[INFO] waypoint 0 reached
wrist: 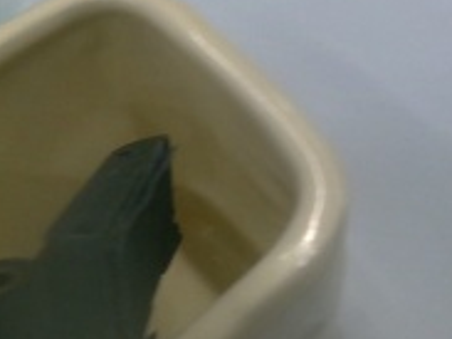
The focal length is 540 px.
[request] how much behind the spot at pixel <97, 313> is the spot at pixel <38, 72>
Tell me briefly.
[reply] By about 5.4 centimetres.
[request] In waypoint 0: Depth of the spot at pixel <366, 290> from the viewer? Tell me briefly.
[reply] 18.1 centimetres from the camera.
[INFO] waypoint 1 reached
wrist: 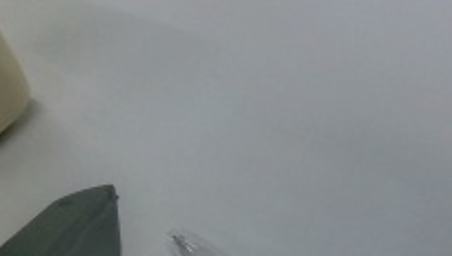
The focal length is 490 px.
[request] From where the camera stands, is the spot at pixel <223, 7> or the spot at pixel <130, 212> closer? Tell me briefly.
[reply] It's the spot at pixel <130, 212>.
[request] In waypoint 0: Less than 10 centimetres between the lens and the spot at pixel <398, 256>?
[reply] No
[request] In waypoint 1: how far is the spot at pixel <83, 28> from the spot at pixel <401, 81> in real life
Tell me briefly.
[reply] approx 18.2 centimetres
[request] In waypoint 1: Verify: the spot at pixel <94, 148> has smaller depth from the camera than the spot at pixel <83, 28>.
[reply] Yes
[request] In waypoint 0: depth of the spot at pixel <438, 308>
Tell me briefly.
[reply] Depth: 17.4 centimetres.
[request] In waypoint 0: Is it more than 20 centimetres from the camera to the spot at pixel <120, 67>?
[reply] No
